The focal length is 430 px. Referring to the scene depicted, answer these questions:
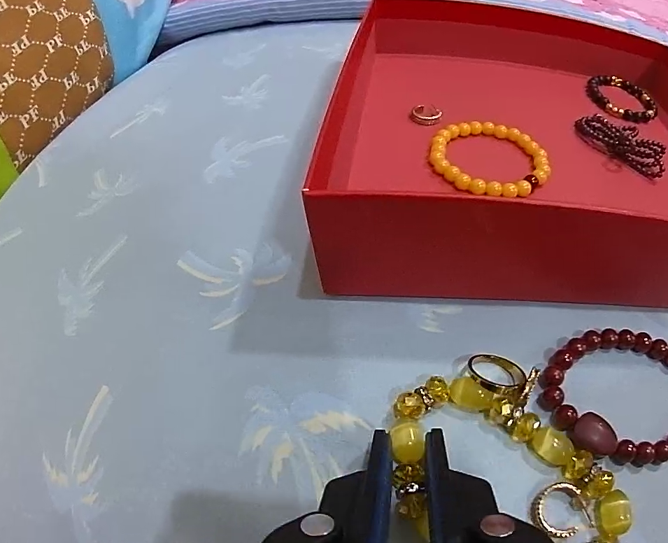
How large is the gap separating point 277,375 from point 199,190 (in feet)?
0.386

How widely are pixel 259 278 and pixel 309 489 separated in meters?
0.084

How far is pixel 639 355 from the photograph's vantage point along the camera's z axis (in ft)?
0.419

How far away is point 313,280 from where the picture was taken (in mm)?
166

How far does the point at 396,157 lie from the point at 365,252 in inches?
3.58

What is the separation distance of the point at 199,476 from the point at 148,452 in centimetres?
2.2

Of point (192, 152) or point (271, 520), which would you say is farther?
point (192, 152)

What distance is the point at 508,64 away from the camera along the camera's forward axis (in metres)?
0.282

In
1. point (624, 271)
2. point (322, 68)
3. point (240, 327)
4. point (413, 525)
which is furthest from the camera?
point (322, 68)

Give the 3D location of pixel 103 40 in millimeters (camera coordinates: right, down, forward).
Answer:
(-213, -210, 306)

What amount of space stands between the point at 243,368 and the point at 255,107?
0.623 feet

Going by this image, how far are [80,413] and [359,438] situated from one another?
0.108m

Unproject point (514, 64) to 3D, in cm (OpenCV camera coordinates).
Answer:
(12.9, -16.3, 28.2)

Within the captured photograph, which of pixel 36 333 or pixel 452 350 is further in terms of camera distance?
pixel 36 333

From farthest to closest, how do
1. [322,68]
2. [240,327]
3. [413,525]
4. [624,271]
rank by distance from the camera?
[322,68] → [240,327] → [624,271] → [413,525]

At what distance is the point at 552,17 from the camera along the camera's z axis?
249mm

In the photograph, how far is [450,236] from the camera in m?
0.125

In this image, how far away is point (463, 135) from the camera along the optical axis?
21.6cm

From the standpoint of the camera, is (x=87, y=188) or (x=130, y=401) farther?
(x=87, y=188)

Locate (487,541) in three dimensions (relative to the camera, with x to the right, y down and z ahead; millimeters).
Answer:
(27, 49, 63)

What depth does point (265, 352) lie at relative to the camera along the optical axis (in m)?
0.147

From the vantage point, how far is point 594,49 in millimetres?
258

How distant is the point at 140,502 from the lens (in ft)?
0.380
